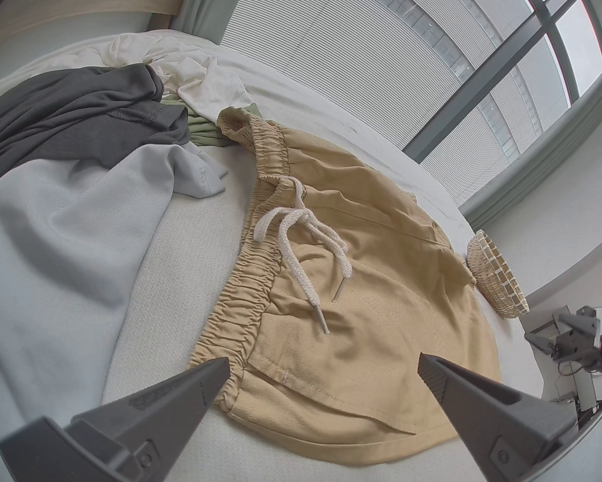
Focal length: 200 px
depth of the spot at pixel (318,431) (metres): 0.08
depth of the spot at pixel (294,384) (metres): 0.10
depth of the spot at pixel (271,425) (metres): 0.08
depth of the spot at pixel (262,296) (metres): 0.13
